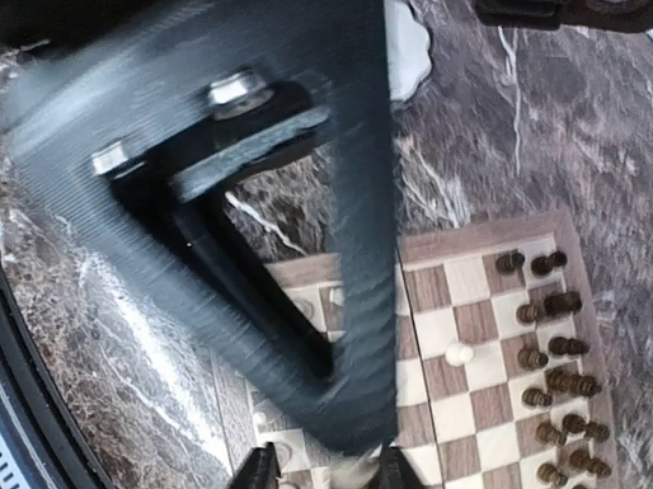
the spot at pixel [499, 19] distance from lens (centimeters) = 7.8
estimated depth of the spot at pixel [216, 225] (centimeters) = 9.0
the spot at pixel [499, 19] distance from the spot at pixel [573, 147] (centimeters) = 32.3
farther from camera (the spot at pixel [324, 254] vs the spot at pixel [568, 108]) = spot at pixel [568, 108]
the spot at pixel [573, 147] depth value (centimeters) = 34.0
